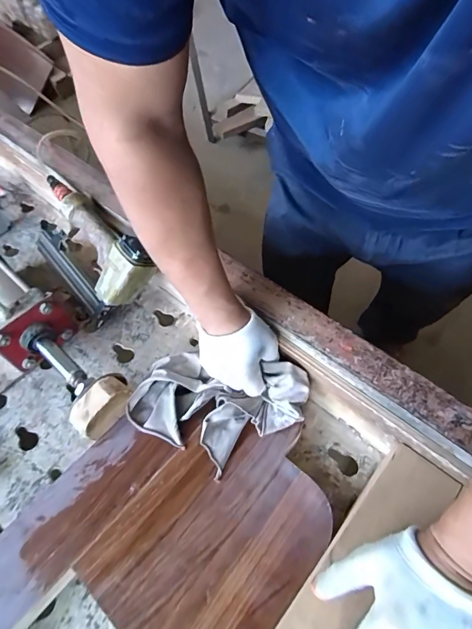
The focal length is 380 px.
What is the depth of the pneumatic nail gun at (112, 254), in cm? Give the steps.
Opposite edges: (47, 177), (146, 285)
True size ≈ 24.6 cm
Size in the image = √((146 − 47)² + (285 − 177)²) = 147 px
Depth = focal length × true size / size in the image = 380 × 24.6 / 147 = 63.6 cm
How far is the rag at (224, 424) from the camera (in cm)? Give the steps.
Opposite edges: (127, 415), (304, 416)
True size ≈ 22.8 cm
Size in the image = √((304 − 127)² + (416 − 415)²) = 177 px
Depth = focal length × true size / size in the image = 380 × 22.8 / 177 = 48.9 cm
